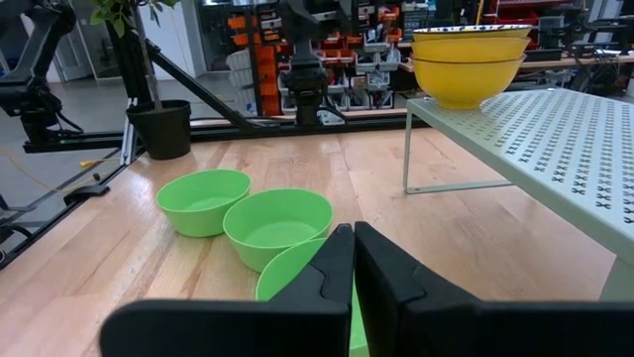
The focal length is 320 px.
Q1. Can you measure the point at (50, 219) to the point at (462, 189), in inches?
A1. 23.5 inches

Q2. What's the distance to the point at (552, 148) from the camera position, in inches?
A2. 9.7 inches

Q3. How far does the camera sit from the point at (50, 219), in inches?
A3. 18.0 inches

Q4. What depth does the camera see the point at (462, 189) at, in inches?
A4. 18.6 inches

